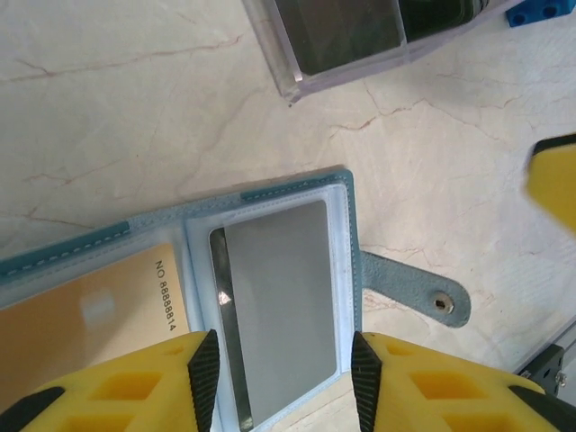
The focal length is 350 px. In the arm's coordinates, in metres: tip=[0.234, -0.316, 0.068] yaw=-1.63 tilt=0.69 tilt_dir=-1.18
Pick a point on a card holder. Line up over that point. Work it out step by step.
Card holder: at (279, 279)
Going straight down, the gripper lands at: (217, 302)
Gap right in the picture ≈ 0.027 m
Gap up in the picture ≈ 0.003 m
Picture right, in the arm's axes = (cos(yaw), sin(yaw)) = (cos(-1.63), sin(-1.63)) = (-0.059, -0.998)
Picture up, in the arm's axes = (-sin(yaw), cos(yaw)) = (0.998, -0.059)
Move = gap right × picture right + gap up × picture up = 0.027 × (-0.059, -0.998) + 0.003 × (0.998, -0.059) = (0.001, -0.027) m
Goal = tip + move = (0.234, -0.316) + (0.001, -0.027) = (0.235, -0.343) m
Length of the move = √(0.001² + (-0.027)²) = 0.027 m
Lined up before the move (within 0.02 m)? 0.027 ≥ 0.02, so no
